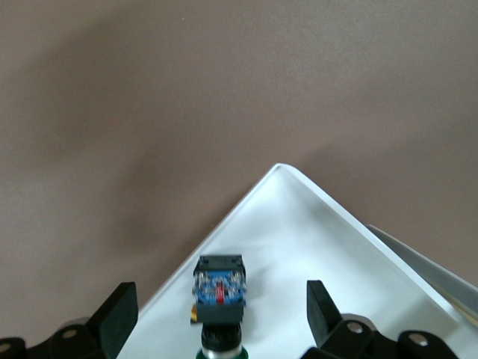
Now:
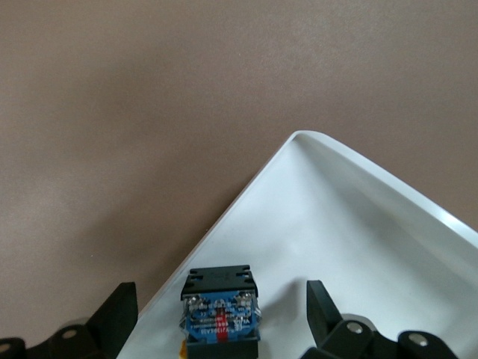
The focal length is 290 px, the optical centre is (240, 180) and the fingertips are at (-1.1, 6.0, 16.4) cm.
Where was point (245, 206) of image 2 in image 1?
[240, 213]
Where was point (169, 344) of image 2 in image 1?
[184, 304]
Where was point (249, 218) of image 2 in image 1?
[243, 221]
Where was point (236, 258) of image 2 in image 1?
[232, 249]
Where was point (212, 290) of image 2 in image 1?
[214, 269]
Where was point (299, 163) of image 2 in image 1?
[280, 186]
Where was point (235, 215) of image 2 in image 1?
[232, 219]
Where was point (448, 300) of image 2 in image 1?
[387, 287]
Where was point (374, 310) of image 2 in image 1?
[334, 290]
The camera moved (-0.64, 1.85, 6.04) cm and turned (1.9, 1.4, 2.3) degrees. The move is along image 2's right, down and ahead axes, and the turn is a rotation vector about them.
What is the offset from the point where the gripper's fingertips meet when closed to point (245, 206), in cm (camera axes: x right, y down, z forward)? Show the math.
Same point in image 1: (240, 213)
Lens distortion: small
Without the rotation = (240, 213) rotated by (-1.9, -1.4, -2.3) degrees = (234, 223)
Disparity in y = 223 − 206 = 17 px
Pixels from centre = 223 − 180 = 43 px
Depth = (focal length × move down − pixels from centre × move ahead) ÷ disparity = (290 × 1.85 − 43 × 6.04) ÷ 17 = (536.5 − 259.72) ÷ 17 = 276.78 ÷ 17 = 16.3 cm
Right of the camera = (x − centre x) × depth ÷ focal length = (245 − 240) × 16.3 ÷ 290 = 0.3 cm
Down from the camera = (y − centre y) × depth ÷ focal length = (206 − 180) × 16.3 ÷ 290 = 1.5 cm
From the fingertips = (right, down, depth) − fingertips = (0.3, 1.5, 16.3) − (-1.1, 6.0, 16.4) = (1.4, -4.5, -0.1) cm
Is that point where the fingertips would close? no
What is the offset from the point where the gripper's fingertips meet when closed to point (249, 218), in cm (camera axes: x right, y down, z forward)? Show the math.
Same point in image 1: (243, 221)
Lens distortion: small
Without the rotation = (243, 221) rotated by (-1.9, -1.4, -2.3) degrees = (238, 231)
Disparity in y = 231 − 218 = 13 px
Pixels from centre = 231 − 180 = 51 px
Depth = (focal length × move down − pixels from centre × move ahead) ÷ disparity = (290 × 1.85 − 51 × 6.04) ÷ 13 = (536.5 − 308.04) ÷ 13 = 228.46 ÷ 13 = 17.6 cm
Right of the camera = (x − centre x) × depth ÷ focal length = (249 − 240) × 17.6 ÷ 290 = 0.5 cm
Down from the camera = (y − centre y) × depth ÷ focal length = (218 − 180) × 17.6 ÷ 290 = 2.3 cm
From the fingertips = (right, down, depth) − fingertips = (0.5, 2.3, 17.6) − (-1.1, 6.0, 16.4) = (1.6, -3.7, 1.2) cm
Is that point where the fingertips would close? no
